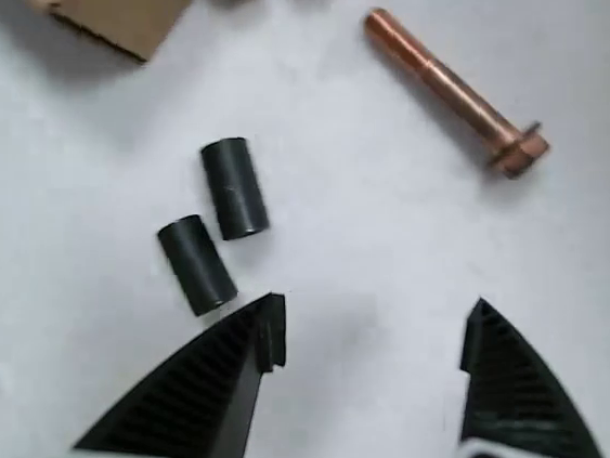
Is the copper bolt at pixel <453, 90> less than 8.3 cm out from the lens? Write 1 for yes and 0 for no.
0
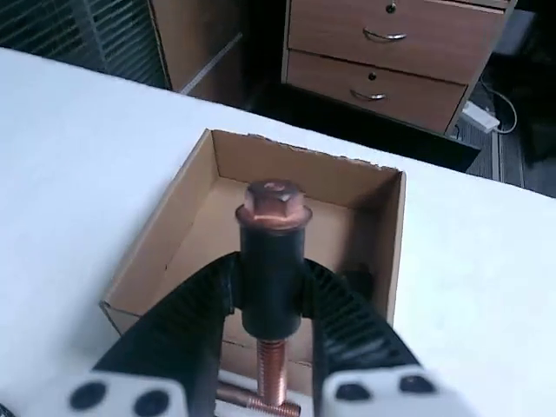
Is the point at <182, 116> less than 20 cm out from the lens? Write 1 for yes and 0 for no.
0
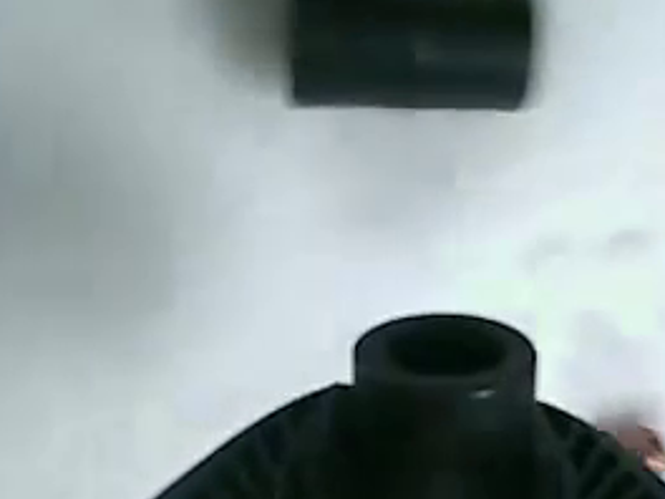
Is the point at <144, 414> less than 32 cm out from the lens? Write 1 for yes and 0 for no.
1
